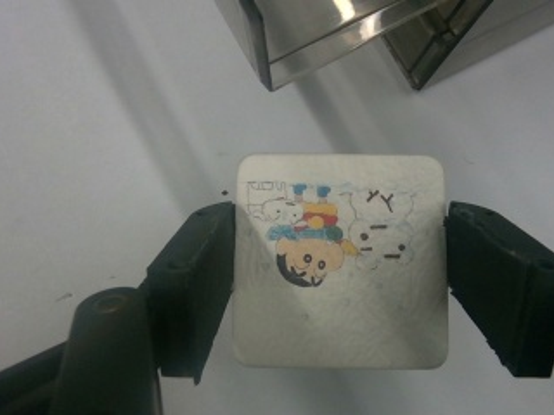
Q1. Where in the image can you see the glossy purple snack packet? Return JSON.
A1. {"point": null}

Q2. Which is nearer in depth, the surface at (288, 87) or the small square card seen at (338, 260)? Return JSON.
A2. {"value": "small square card seen at (338, 260)"}

